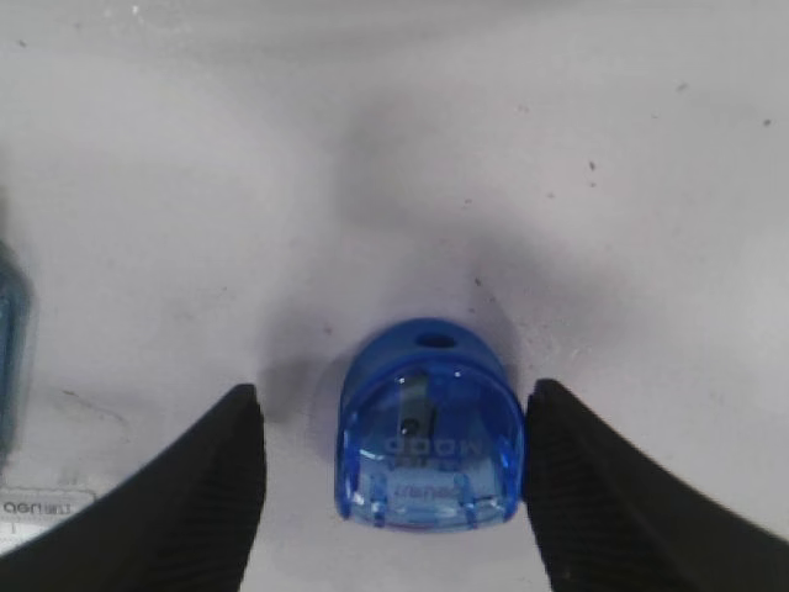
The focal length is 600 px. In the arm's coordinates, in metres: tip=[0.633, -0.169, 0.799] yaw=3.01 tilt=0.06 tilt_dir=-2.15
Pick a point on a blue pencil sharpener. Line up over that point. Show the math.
Blue pencil sharpener: pixel (429, 440)
Going straight down, the gripper lands at: (391, 399)
Offset right in the picture ~ 0.007 m
Offset up in the picture ~ -0.003 m
Picture right, in the arm's axes = (cos(yaw), sin(yaw)) = (cos(3.01), sin(3.01)) = (-0.991, 0.131)
Picture up, in the arm's axes = (-sin(yaw), cos(yaw)) = (-0.131, -0.991)
Move = offset right * picture right + offset up * picture up = 0.007 * (-0.991, 0.131) + (-0.003) * (-0.131, -0.991) = (-0.007, 0.004) m
Target = tip + move = (0.633, -0.169) + (-0.007, 0.004) = (0.626, -0.165) m
Distance to move = sqrt((-0.007)**2 + 0.004**2) = 0.008 m
Already lined up (within 0.02 m)? 0.008 < 0.02, so yes
